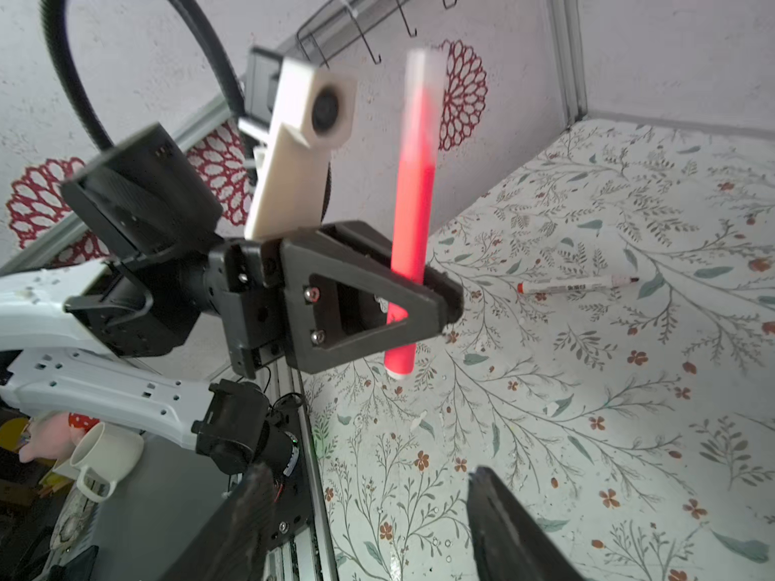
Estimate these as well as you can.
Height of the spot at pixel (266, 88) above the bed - 0.365 m
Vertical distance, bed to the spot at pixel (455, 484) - 0.000 m
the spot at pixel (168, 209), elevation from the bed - 0.347 m
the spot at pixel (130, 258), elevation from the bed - 0.337 m
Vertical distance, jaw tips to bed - 0.287 m
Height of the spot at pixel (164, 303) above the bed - 0.301 m
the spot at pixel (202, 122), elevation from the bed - 0.360 m
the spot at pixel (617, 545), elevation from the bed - 0.000 m
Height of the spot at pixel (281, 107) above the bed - 0.356 m
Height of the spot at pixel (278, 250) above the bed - 0.314 m
